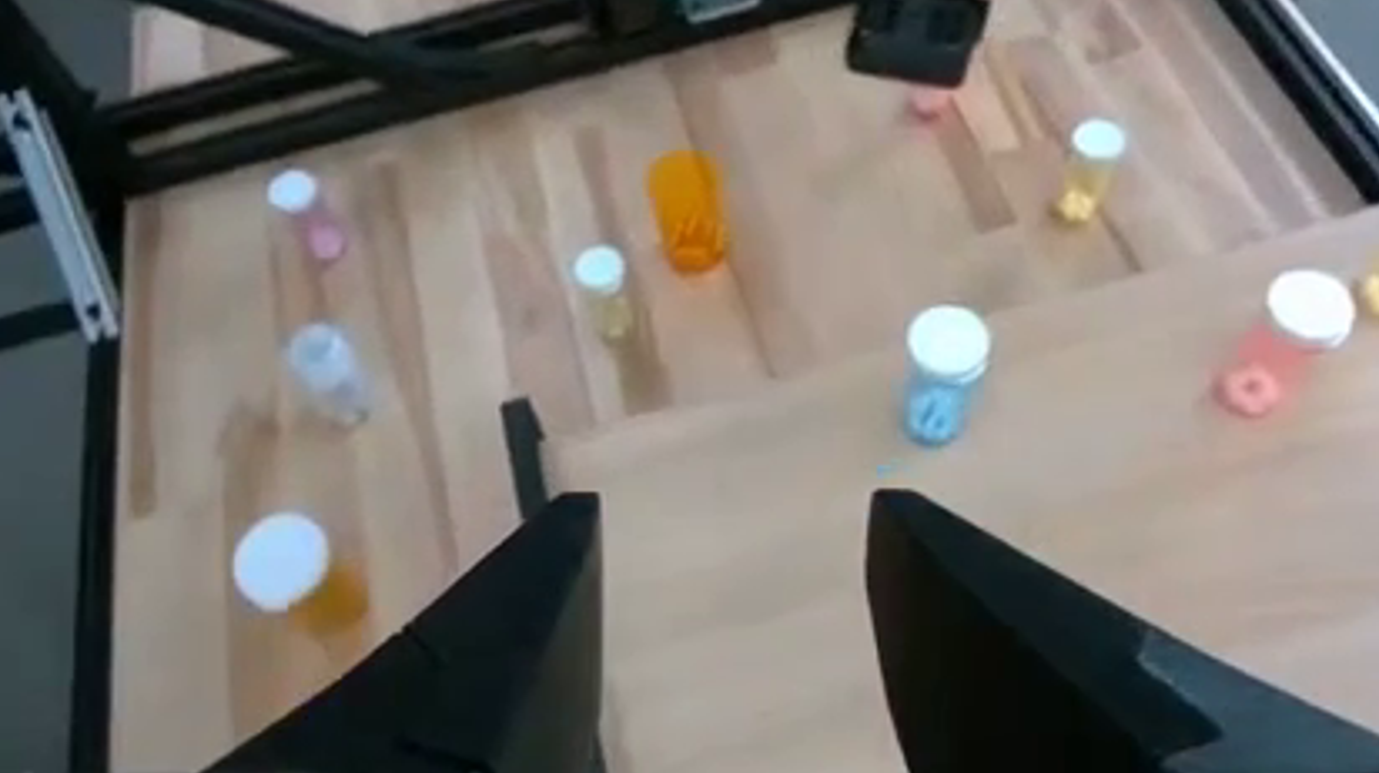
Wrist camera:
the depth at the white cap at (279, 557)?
Looks like 51.2 centimetres.
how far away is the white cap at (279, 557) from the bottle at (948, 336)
It comes to 32.8 centimetres.
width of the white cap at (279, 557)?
The white cap at (279, 557): about 4.5 centimetres.
